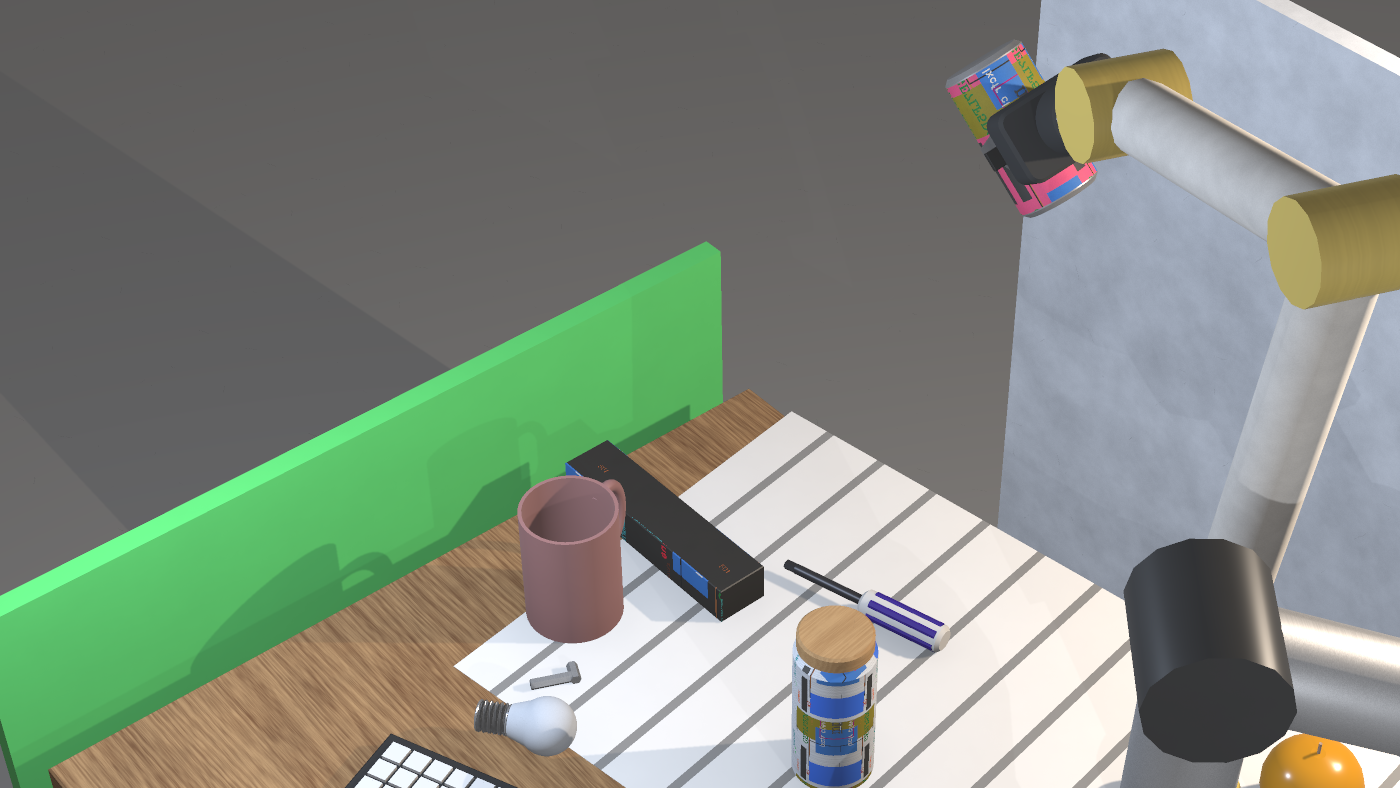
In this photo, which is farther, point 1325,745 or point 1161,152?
point 1325,745

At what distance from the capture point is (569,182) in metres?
3.732

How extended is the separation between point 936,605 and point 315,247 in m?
1.802

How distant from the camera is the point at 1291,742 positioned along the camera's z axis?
1.826 meters

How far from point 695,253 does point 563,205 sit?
4.960 ft

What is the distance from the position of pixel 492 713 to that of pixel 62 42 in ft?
8.074

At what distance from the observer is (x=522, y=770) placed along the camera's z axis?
1902 mm

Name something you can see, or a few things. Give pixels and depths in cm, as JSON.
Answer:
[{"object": "hex key", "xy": [558, 678], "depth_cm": 196.3}, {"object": "bulb", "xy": [530, 723], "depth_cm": 188.5}]

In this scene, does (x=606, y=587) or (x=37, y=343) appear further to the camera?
(x=37, y=343)

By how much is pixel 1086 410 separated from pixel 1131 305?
0.529ft

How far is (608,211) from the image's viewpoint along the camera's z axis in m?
3.675

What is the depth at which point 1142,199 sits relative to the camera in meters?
2.252

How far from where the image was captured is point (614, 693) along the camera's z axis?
6.430 feet

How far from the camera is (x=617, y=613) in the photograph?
2011 mm

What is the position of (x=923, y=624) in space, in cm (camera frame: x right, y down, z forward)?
(17.7, 18.3, 197.9)

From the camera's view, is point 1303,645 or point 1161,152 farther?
point 1161,152

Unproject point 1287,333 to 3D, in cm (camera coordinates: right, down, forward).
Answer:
(34.4, -3.5, 146.0)

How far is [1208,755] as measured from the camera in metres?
1.410
